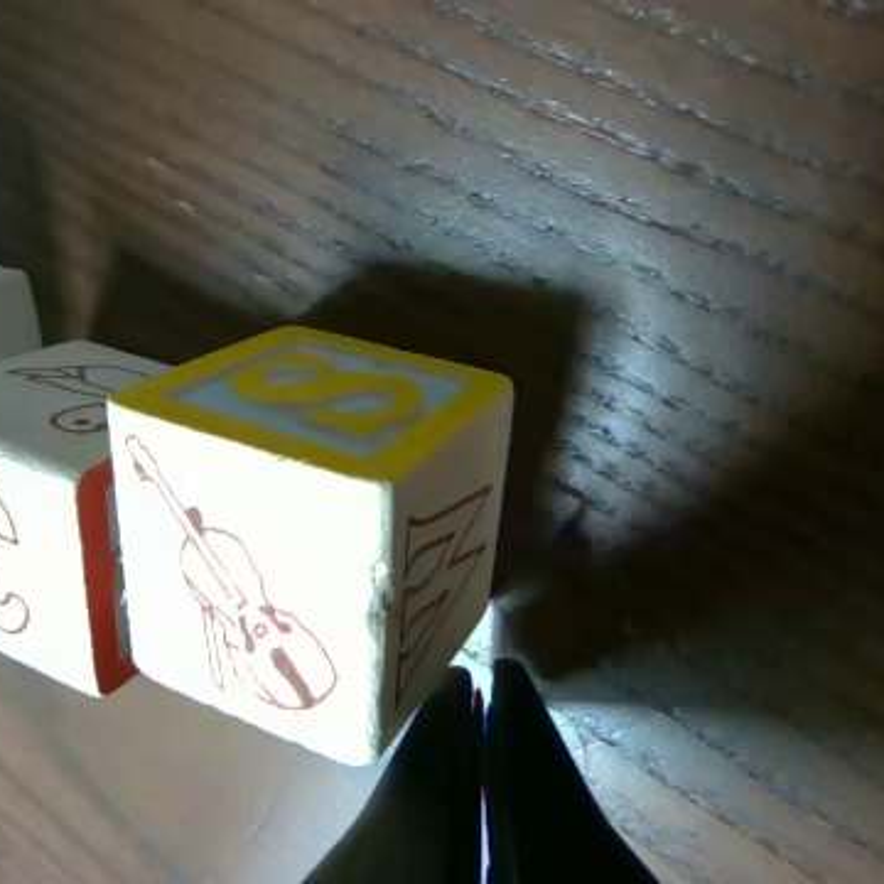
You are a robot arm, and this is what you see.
In the picture, is moving to the red drawing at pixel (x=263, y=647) from the centre a move towards or away from the left edge?
A) towards
B) away from
=> A) towards
With pixel x increasing to the right, is the red drawing's x-coordinate minus the image centre's x negative or positive?
A) negative
B) positive
=> A) negative
After mirroring the image left-to-right, which would appear higher, the red drawing or the cream picture block at pixel (x=313, y=445)?
A) the cream picture block
B) the red drawing
=> A) the cream picture block
